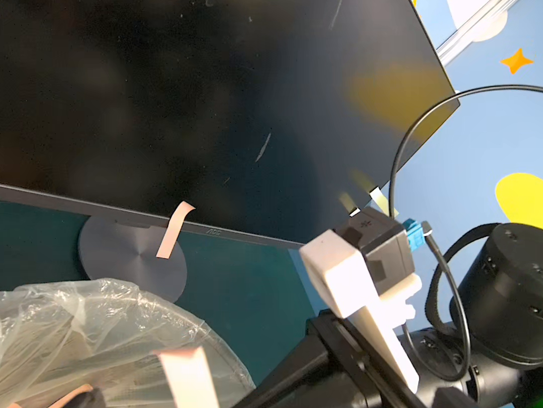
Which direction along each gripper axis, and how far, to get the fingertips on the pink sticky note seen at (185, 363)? left: 1.5 in, down: 1.6 in, forward: 1.6 in
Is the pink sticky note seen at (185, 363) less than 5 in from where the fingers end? yes
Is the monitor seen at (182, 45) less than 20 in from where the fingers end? yes
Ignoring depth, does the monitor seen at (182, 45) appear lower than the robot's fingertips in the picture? no
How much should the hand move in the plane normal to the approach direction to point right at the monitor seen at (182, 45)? left: 2.9 in, up: 2.8 in
